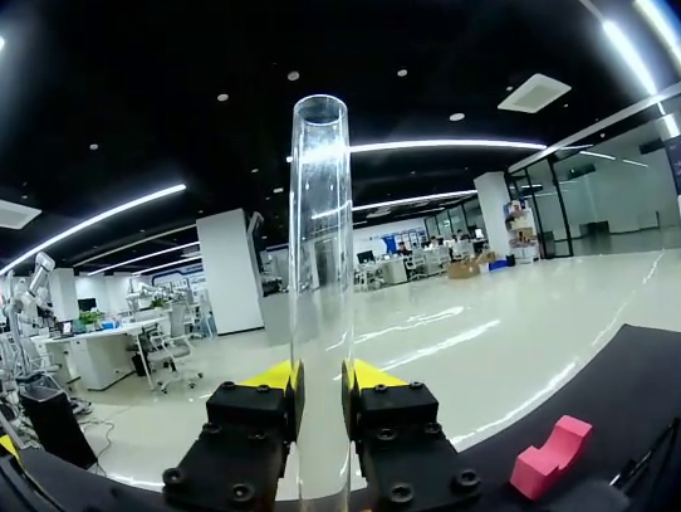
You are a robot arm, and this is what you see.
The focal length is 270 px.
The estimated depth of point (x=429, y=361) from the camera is 216 centimeters.
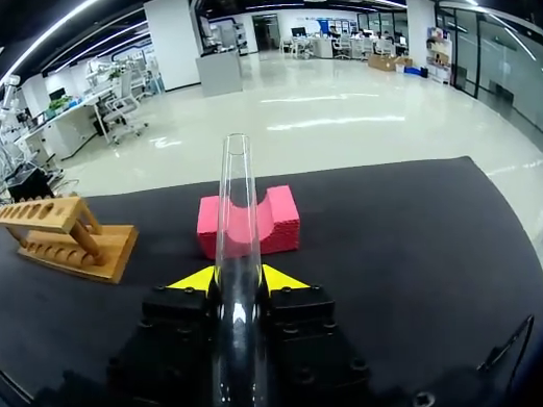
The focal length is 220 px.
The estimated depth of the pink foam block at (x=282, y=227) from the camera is 17 centimeters.
